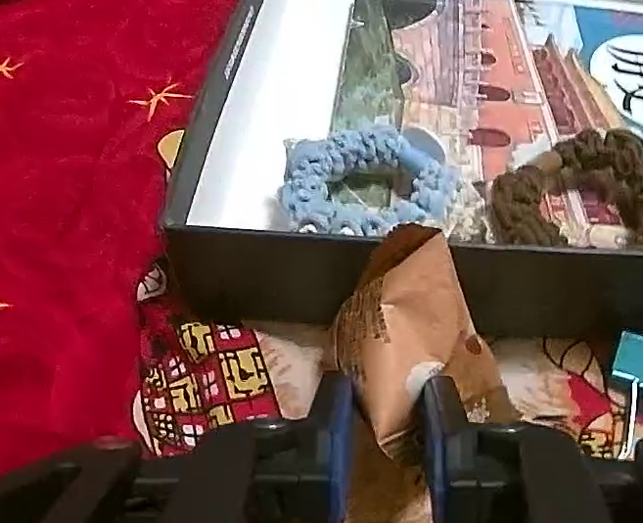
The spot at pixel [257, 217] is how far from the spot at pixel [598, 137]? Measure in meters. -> About 0.123 meters.
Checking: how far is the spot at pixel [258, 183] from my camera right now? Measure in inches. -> About 10.1 inches.
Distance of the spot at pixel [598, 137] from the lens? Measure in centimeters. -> About 24.3 centimeters.
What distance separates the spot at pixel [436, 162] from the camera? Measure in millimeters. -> About 236 millimeters.
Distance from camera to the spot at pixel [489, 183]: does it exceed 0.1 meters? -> Yes.
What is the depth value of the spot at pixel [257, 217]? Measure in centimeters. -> About 24.6 centimeters.
